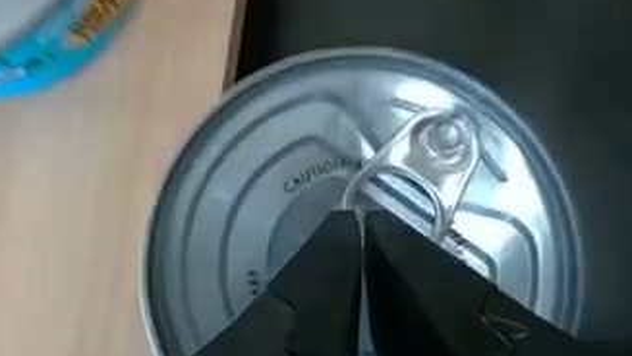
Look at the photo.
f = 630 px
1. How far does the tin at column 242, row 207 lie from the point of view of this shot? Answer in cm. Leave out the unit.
13.2
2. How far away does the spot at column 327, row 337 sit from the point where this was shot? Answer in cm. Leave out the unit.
6.4
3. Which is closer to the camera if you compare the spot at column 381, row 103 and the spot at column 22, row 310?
spot at column 381, row 103
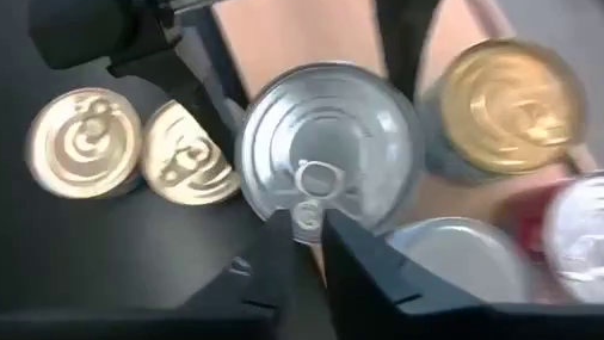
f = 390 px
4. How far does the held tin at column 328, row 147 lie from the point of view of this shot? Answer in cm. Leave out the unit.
17.9
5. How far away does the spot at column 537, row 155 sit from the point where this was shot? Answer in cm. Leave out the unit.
23.7
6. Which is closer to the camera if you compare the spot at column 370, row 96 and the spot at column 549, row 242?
spot at column 370, row 96
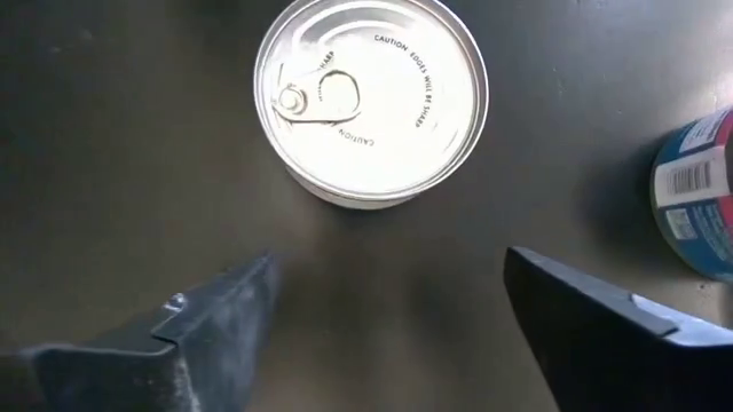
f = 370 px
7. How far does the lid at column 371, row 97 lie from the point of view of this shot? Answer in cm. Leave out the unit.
12.3
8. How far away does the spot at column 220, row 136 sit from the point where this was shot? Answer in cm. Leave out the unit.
15.7
